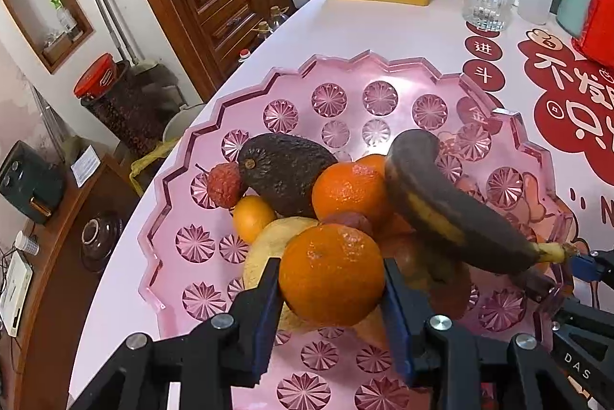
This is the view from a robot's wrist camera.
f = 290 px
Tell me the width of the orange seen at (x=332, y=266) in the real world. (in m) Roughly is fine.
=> Close to 0.04 meters.
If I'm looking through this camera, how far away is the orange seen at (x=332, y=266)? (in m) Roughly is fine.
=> I'd estimate 0.10 meters.
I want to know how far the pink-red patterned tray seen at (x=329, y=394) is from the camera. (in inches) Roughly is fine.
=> Looks like 5 inches.
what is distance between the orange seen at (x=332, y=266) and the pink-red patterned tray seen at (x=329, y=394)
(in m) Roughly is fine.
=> Close to 0.09 meters.
